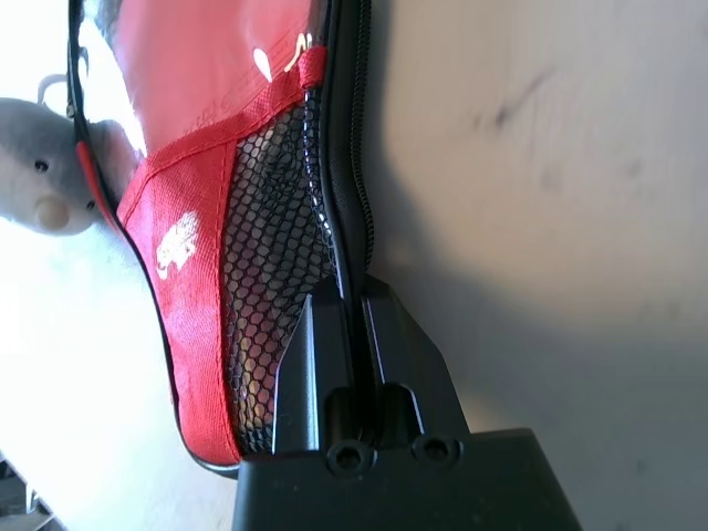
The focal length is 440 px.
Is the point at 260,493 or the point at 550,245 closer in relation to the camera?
the point at 260,493

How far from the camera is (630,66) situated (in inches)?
4.55

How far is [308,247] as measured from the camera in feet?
0.446

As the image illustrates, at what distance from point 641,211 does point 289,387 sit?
10.1cm

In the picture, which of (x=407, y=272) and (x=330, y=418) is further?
(x=407, y=272)

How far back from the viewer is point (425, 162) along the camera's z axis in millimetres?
153

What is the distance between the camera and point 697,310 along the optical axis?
10.7 cm

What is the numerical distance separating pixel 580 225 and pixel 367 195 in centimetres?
7.4

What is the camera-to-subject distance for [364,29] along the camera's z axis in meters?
0.150

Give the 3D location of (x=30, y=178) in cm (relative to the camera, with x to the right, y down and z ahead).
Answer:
(-18.4, -5.0, 24.9)

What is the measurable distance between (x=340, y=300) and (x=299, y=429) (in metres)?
0.041

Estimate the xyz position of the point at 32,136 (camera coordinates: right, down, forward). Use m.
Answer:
(-0.183, -0.075, 0.250)

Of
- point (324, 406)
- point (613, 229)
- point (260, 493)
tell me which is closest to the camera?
point (260, 493)

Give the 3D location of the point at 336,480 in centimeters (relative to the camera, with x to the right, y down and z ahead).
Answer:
(-0.2, 3.1, 6.2)

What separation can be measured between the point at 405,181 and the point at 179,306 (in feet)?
0.314

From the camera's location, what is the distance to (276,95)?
15.4 centimetres

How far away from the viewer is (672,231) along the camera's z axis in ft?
0.360

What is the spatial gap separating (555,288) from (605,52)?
67 millimetres

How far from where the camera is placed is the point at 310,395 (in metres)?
0.088

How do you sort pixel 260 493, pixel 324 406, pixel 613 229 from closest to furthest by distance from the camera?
pixel 260 493 → pixel 324 406 → pixel 613 229

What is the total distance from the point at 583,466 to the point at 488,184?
8.8cm

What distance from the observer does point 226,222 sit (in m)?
0.152
